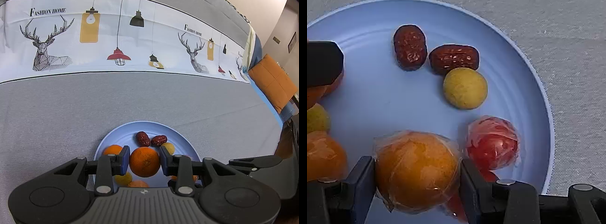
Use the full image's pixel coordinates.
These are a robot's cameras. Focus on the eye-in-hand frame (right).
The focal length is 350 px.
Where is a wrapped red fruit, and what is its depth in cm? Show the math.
Location: (492, 142)
Edge pixels: (473, 122), (510, 165)
Size in pixels = sqrt((510 - 473)^2 + (165 - 122)^2) = 57 px
Real size: about 3.2 cm
Distance = focal length * real size / size in pixels = 350 * 3.2 / 57 = 19.6 cm
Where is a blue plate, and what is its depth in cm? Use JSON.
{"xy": [528, 72], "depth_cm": 21.1}
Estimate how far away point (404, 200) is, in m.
0.12
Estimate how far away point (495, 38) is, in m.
0.23
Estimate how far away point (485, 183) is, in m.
0.11
